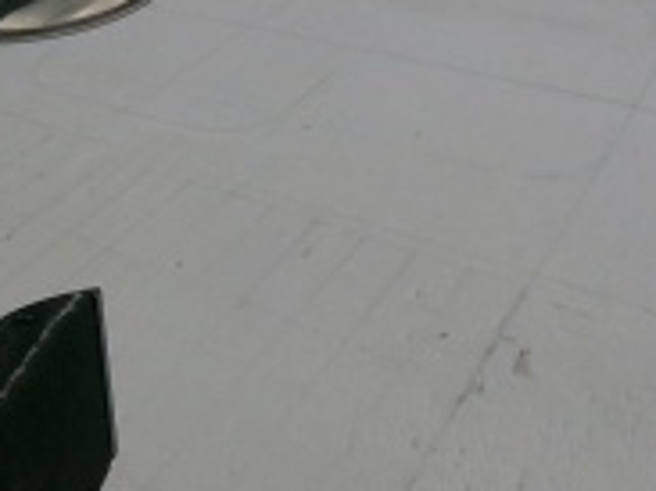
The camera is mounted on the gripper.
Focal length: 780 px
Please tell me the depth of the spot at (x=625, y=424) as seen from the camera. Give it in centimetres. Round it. approximately 21 cm
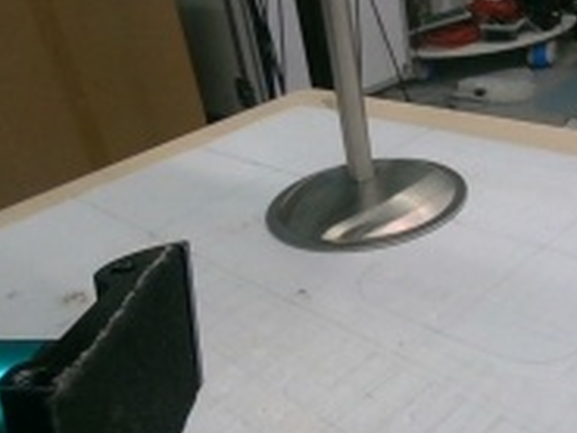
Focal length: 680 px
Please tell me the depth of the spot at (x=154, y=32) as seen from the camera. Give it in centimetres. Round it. approximately 209 cm
